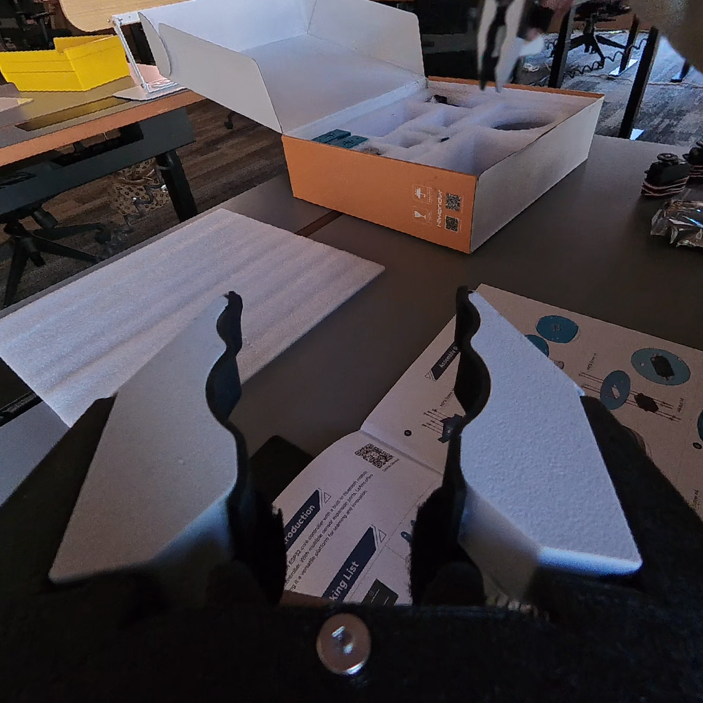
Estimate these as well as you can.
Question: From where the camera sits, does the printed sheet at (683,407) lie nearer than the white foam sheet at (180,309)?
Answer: yep

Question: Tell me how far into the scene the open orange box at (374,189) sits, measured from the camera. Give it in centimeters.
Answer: 51.3

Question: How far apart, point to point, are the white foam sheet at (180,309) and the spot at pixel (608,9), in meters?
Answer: 4.475

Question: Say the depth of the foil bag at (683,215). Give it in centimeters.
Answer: 46.0

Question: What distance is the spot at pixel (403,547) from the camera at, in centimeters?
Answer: 24.5

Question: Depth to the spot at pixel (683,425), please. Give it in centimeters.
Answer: 30.8

